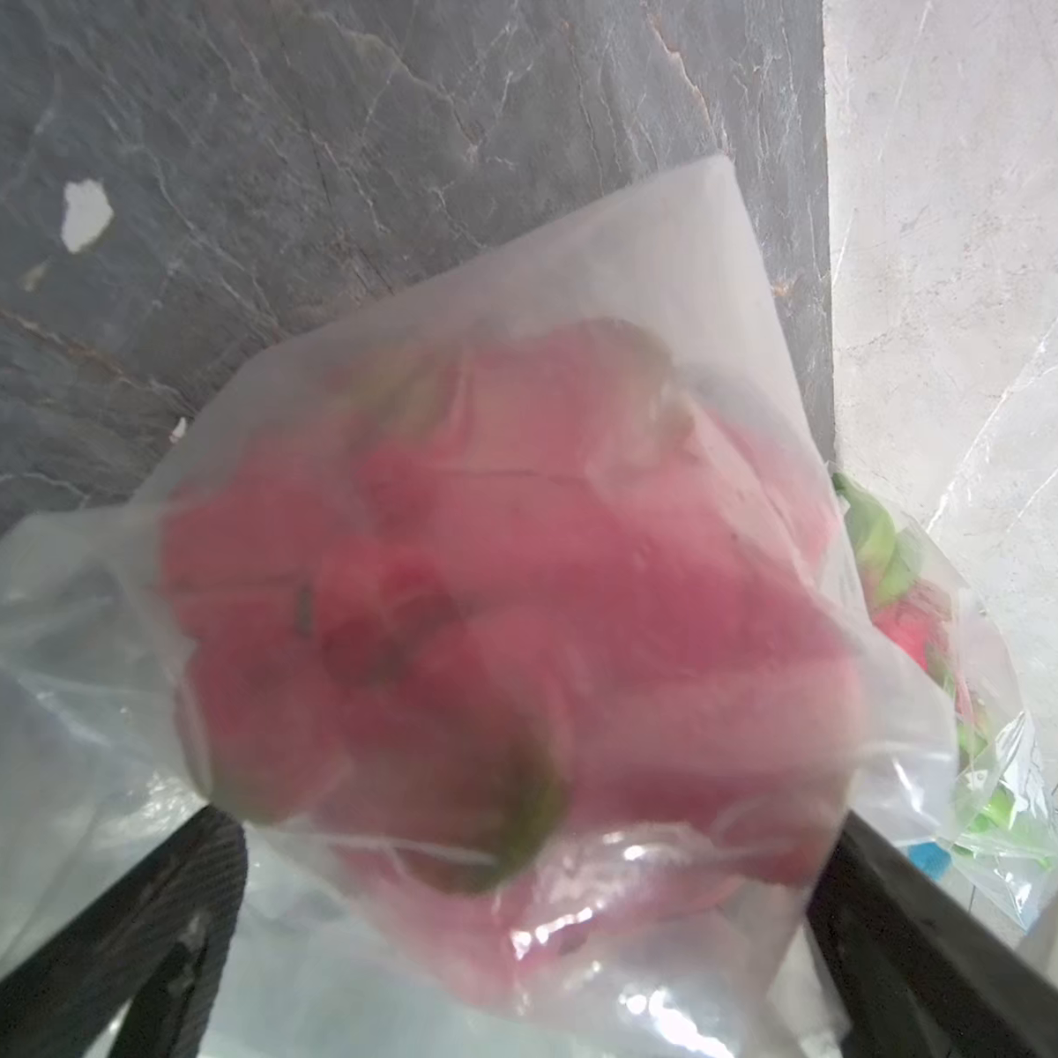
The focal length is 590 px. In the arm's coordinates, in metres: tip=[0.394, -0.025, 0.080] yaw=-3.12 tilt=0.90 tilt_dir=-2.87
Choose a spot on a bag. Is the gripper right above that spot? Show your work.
Bag: pixel (1004, 846)
Spot straight below the gripper: (299, 691)
Error right in the picture: about 0.313 m
Error up in the picture: about -0.184 m
Picture right, in the arm's axes = (cos(yaw), sin(yaw)) = (cos(-3.12), sin(-3.12)) = (-1.000, -0.022)
Picture up, in the arm's axes = (-sin(yaw), cos(yaw)) = (0.022, -1.000)
Move = error right * picture right + error up * picture up = 0.313 * (-1.000, -0.022) + (-0.184) * (0.022, -1.000) = (-0.317, 0.177) m
New position = tip + move = (0.394, -0.025) + (-0.317, 0.177) = (0.077, 0.152) m
Length of the move = sqrt((-0.317)^2 + 0.177^2) = 0.363 m
Lined up (within 0.02 m)? 0.363 >= 0.02, so no
